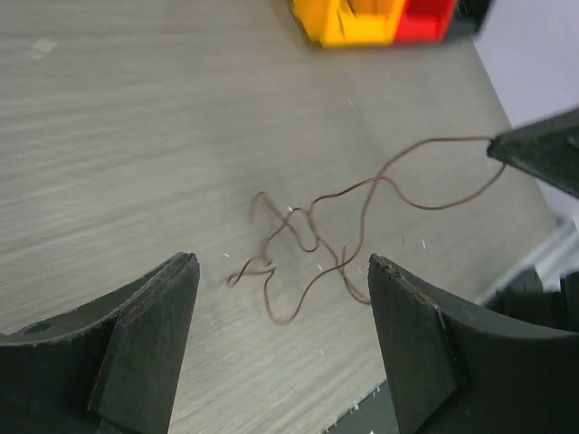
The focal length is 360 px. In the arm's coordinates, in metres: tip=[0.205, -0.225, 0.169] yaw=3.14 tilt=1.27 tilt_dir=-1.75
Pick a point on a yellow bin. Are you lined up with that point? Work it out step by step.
Yellow bin: at (335, 23)
Going straight down, the gripper lands at: (187, 301)
Offset right in the image: about 0.118 m
Offset up in the image: about 0.295 m
Image right, in the arm's axes = (cos(yaw), sin(yaw)) = (cos(3.14), sin(3.14)) = (-1.000, 0.002)
Image up, in the arm's axes = (-sin(yaw), cos(yaw)) = (-0.002, -1.000)
Move = offset right * image right + offset up * image up = 0.118 * (-1.000, 0.002) + 0.295 * (-0.002, -1.000) = (-0.119, -0.295) m
New position = tip + move = (0.205, -0.225) + (-0.119, -0.295) = (0.086, -0.520) m
Distance to move = sqrt((-0.119)^2 + (-0.295)^2) = 0.318 m
Lined up (within 0.02 m)? 0.318 >= 0.02, so no
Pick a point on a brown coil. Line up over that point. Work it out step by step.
Brown coil: at (340, 261)
Going straight down, the gripper lands at: (187, 301)
Offset right in the image: about 0.150 m
Offset up in the image: about 0.047 m
Image right, in the arm's axes = (cos(yaw), sin(yaw)) = (cos(3.14), sin(3.14)) = (-1.000, 0.002)
Image up, in the arm's axes = (-sin(yaw), cos(yaw)) = (-0.002, -1.000)
Move = offset right * image right + offset up * image up = 0.150 * (-1.000, 0.002) + 0.047 * (-0.002, -1.000) = (-0.150, -0.047) m
New position = tip + move = (0.205, -0.225) + (-0.150, -0.047) = (0.055, -0.272) m
Distance to move = sqrt((-0.150)^2 + (-0.047)^2) = 0.157 m
Lined up already (within 0.02 m)? 0.157 >= 0.02, so no
